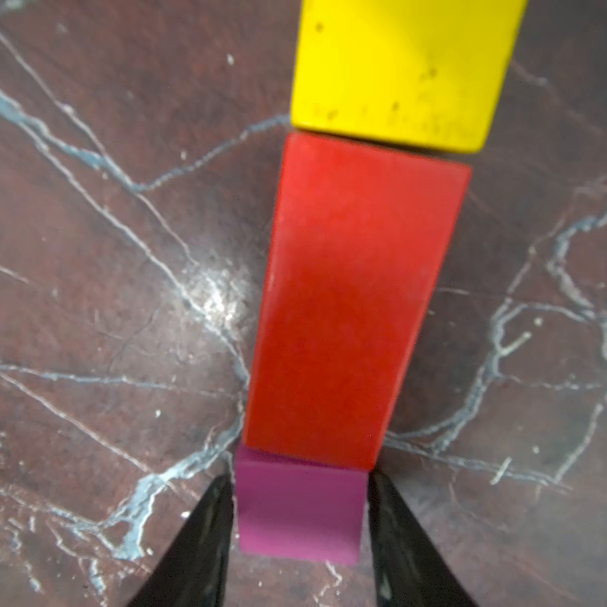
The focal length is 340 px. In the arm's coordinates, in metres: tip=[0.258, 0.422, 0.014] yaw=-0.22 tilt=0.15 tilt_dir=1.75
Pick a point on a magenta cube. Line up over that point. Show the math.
Magenta cube: at (299, 513)
Going straight down, the gripper lands at: (300, 492)
Gap right in the image ≈ 0.000 m
Gap up in the image ≈ 0.008 m (as if seen from straight overhead; perspective puts the point's pixel below the landing spot)
Image right, in the arm's axes = (cos(yaw), sin(yaw)) = (cos(-0.22), sin(-0.22)) = (0.976, -0.218)
Image up, in the arm's axes = (-sin(yaw), cos(yaw)) = (0.218, 0.976)
Move = gap right × image right + gap up × image up = 0.000 × (0.976, -0.218) + 0.008 × (0.218, 0.976) = (0.002, 0.008) m
New position = tip + move = (0.258, 0.422) + (0.002, 0.008) = (0.260, 0.430) m
Length of the move = √(0.002² + 0.008²) = 0.008 m
Lined up before the move (within 0.02 m)? 0.008 < 0.02, so yes
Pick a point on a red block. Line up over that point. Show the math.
Red block: at (351, 304)
Going straight down, the gripper lands at: (300, 492)
Gap right in the image ≈ 0.009 m
Gap up in the image ≈ 0.058 m
Image right, in the arm's axes = (cos(yaw), sin(yaw)) = (cos(-0.22), sin(-0.22)) = (0.976, -0.218)
Image up, in the arm's axes = (-sin(yaw), cos(yaw)) = (0.218, 0.976)
Move = gap right × image right + gap up × image up = 0.009 × (0.976, -0.218) + 0.058 × (0.218, 0.976) = (0.021, 0.055) m
New position = tip + move = (0.258, 0.422) + (0.021, 0.055) = (0.279, 0.477) m
Length of the move = √(0.021² + 0.055²) = 0.059 m
Lined up before the move (within 0.02 m)? 0.059 ≥ 0.02, so no
